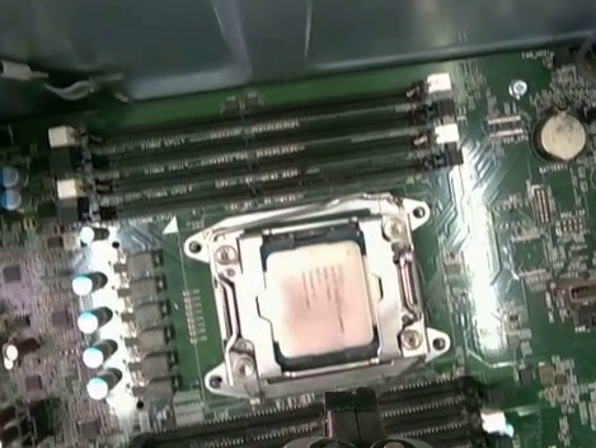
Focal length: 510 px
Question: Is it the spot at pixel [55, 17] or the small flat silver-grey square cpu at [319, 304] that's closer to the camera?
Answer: the spot at pixel [55, 17]

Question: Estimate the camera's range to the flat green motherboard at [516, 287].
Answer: approximately 8.4 inches

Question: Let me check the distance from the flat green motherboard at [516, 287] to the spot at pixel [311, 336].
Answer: approximately 3.6 inches

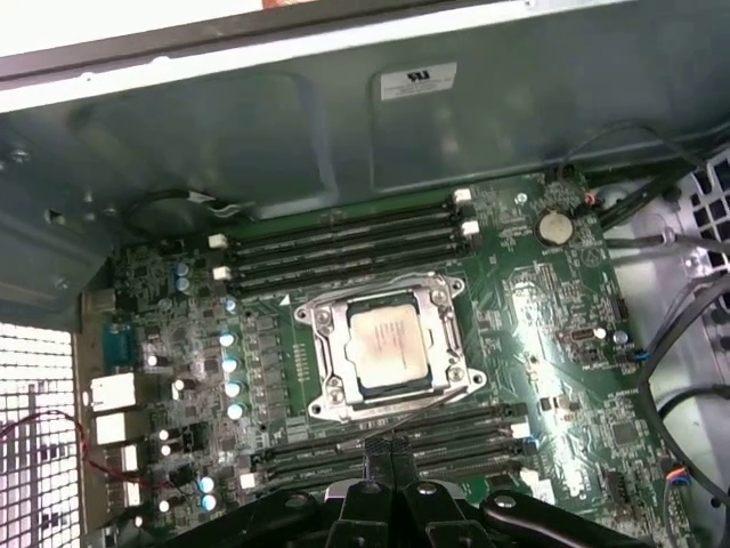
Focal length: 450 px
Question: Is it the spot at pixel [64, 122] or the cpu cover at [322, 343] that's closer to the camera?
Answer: the spot at pixel [64, 122]

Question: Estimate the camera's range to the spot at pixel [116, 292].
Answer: approximately 10.1 inches

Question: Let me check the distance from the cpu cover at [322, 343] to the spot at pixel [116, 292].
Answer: approximately 4.7 inches

